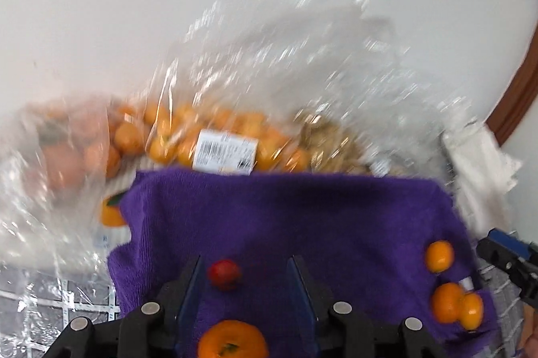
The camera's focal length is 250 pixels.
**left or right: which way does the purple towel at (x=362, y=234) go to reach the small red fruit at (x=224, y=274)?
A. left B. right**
A.

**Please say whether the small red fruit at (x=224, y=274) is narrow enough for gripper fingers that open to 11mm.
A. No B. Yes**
A.

